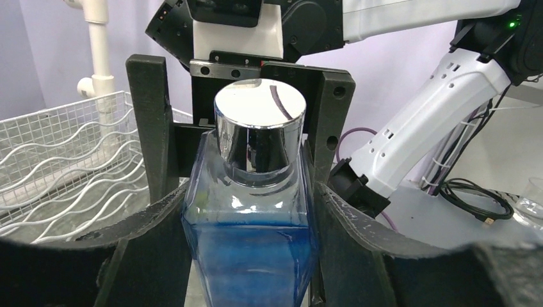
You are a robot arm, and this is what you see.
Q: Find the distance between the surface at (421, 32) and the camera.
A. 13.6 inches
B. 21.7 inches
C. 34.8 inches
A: B
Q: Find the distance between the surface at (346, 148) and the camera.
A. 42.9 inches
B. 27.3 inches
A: B
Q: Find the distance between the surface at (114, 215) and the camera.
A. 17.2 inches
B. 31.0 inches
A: A
